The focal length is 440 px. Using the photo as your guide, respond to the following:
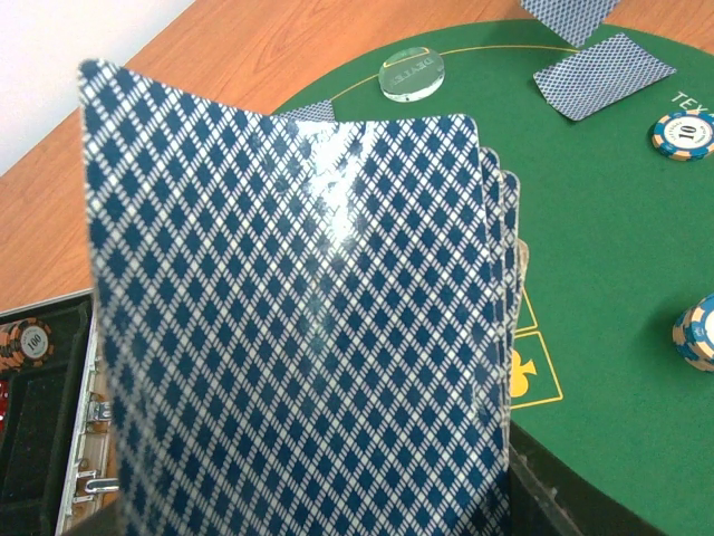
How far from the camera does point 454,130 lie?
6.8 centimetres

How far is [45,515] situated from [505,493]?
32.6 centimetres

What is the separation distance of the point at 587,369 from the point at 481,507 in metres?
0.232

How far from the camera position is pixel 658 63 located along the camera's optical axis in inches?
13.20

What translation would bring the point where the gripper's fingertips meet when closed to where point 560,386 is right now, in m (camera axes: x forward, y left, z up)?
(0.163, -0.122, -0.035)

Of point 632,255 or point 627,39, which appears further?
point 627,39

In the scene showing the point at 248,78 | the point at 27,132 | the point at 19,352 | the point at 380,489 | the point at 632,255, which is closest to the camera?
the point at 380,489

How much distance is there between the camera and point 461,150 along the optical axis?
0.067m

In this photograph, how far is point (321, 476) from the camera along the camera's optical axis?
0.061 metres

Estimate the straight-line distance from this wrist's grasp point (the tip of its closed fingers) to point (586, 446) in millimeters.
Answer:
205

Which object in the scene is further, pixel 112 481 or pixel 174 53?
pixel 174 53

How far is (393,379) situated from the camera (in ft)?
0.199

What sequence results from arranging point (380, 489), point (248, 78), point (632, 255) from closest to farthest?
point (380, 489), point (632, 255), point (248, 78)

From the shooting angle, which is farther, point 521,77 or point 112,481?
point 521,77

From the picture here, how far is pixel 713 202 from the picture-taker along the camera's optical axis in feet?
0.920

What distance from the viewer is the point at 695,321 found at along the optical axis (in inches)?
8.81

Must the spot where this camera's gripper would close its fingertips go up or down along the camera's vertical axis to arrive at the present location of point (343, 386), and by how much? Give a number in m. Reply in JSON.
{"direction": "up", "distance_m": 0.019}

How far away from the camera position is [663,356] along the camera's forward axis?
250 millimetres

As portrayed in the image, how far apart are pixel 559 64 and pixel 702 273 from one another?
19.8 centimetres

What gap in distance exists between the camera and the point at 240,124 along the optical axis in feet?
0.197

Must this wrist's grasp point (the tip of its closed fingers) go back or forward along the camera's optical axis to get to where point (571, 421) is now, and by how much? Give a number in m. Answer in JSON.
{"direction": "forward", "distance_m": 0.154}

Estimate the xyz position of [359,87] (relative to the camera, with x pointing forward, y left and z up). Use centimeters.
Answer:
(41.8, -0.6, 17.4)

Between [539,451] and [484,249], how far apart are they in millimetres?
32

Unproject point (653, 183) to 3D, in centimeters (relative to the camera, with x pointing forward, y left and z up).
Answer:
(29.7, -20.6, 5.9)

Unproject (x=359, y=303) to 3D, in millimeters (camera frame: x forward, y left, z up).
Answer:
(62, -1, -5)

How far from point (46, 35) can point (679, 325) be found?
0.661 m

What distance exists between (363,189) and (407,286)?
0.016 m
